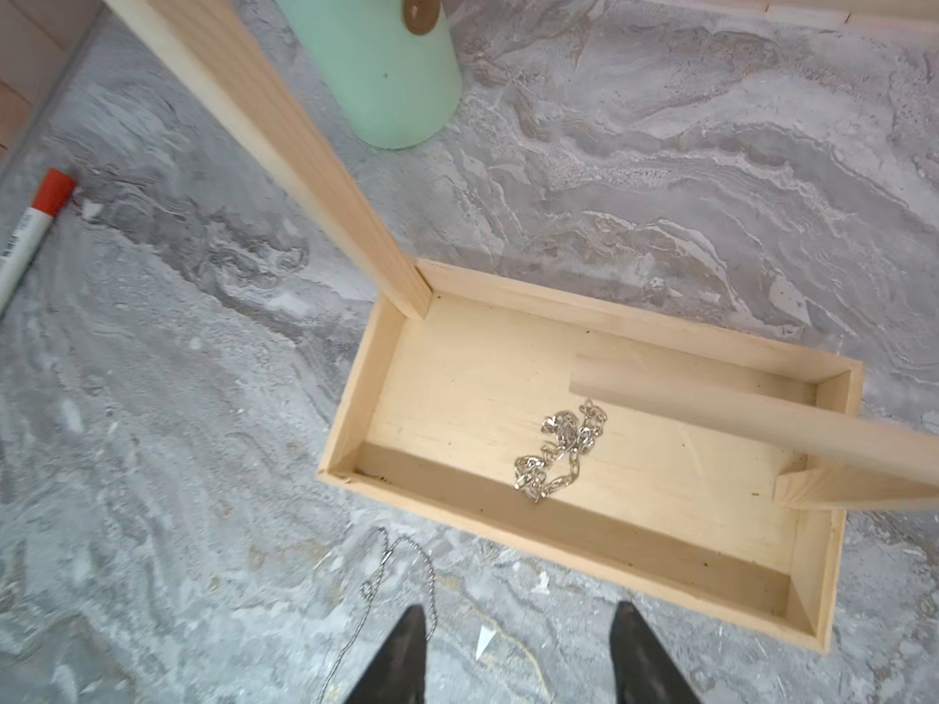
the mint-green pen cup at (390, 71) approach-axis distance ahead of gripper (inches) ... 12.0
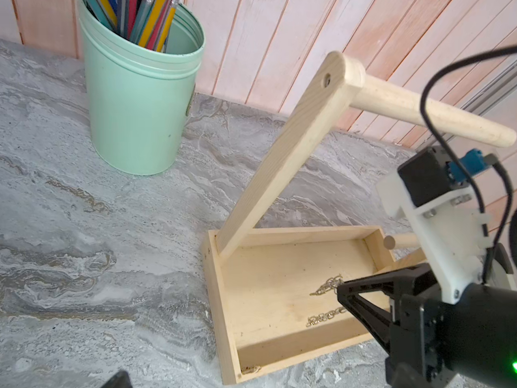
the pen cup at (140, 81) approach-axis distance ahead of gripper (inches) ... 8.3
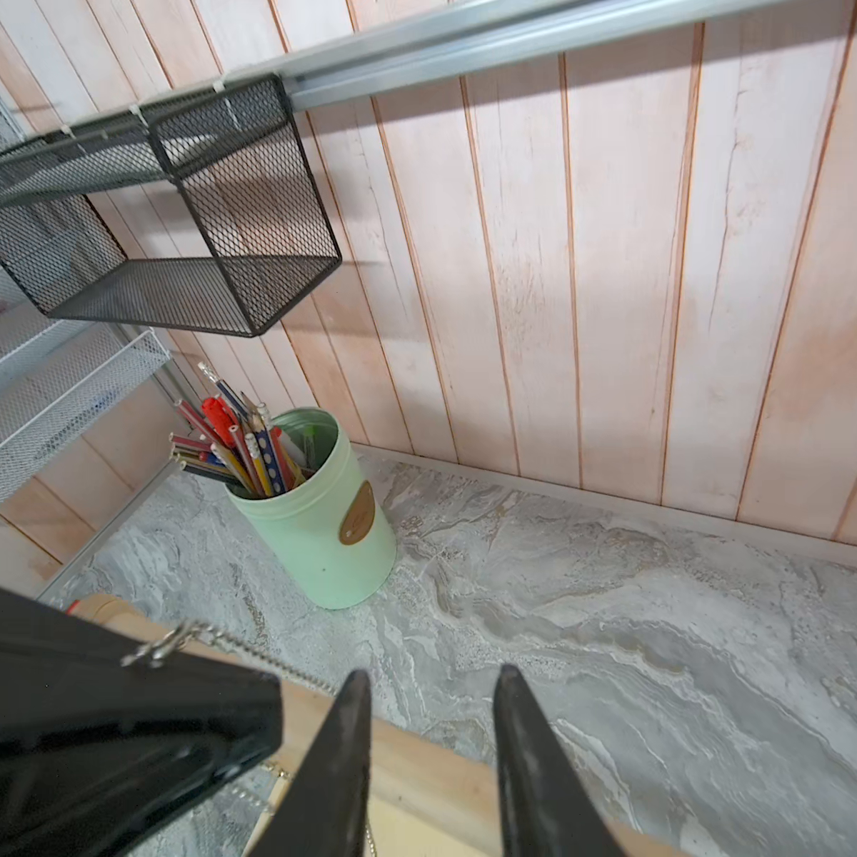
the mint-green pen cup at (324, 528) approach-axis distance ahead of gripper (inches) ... 10.2
